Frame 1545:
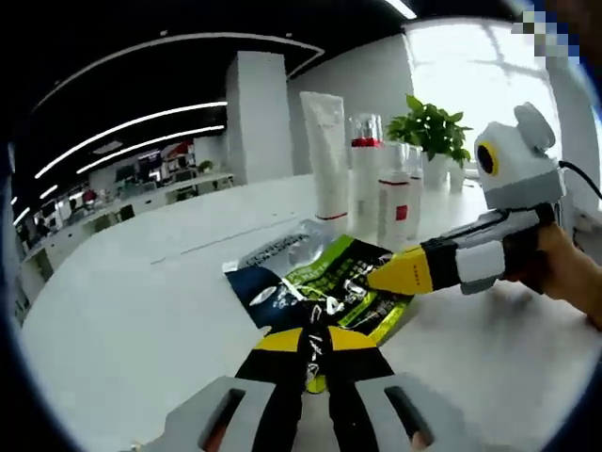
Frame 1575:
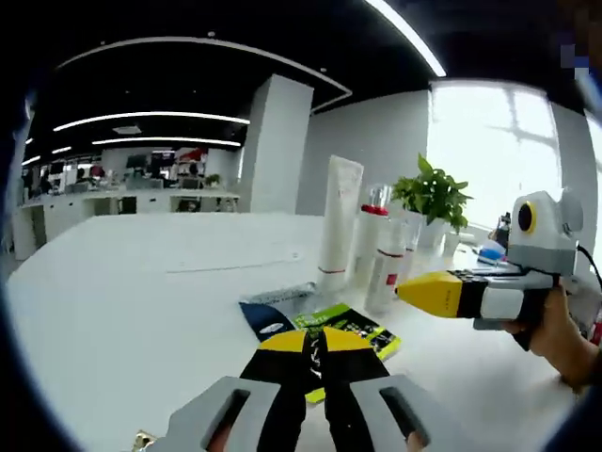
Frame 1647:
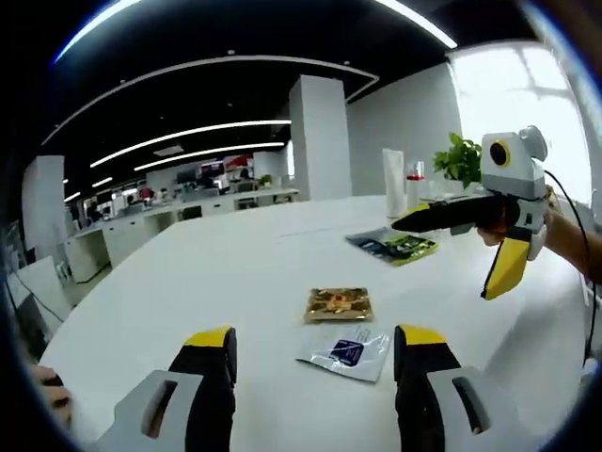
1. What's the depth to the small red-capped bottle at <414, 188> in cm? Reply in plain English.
Looking through the camera, the small red-capped bottle at <414, 188> is about 41.2 centimeters away.
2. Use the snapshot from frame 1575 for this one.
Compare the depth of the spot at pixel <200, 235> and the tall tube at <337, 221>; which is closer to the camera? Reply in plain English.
Comparing how far the spot at pixel <200, 235> and the tall tube at <337, 221> are from the camera, the nearer is the tall tube at <337, 221>.
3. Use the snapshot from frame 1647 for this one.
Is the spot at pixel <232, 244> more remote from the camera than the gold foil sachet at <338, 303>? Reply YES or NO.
YES
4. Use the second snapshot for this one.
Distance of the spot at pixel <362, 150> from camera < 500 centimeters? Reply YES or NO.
YES
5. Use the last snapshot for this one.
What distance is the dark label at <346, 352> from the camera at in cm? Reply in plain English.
From the lens, the dark label at <346, 352> is about 13.2 centimeters away.
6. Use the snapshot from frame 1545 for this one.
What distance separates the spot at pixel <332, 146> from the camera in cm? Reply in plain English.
The spot at pixel <332, 146> lies at roughly 20.9 centimeters from the camera.
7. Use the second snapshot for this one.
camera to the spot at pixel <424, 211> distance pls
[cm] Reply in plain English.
From the look of it, the spot at pixel <424, 211> is 69.5 centimeters from the camera.
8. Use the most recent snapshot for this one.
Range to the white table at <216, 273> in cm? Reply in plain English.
The white table at <216, 273> sits 28.1 centimeters from the camera.
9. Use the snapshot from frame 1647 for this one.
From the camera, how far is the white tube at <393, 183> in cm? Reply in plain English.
The estimated depth of the white tube at <393, 183> from the camera is 39.9 centimeters.
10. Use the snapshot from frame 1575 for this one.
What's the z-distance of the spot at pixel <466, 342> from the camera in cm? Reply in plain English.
Measured from the camera, the spot at pixel <466, 342> is 16.2 centimeters away.
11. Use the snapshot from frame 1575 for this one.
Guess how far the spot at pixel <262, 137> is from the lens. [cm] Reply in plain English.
The depth of the spot at pixel <262, 137> is 237.6 centimeters.
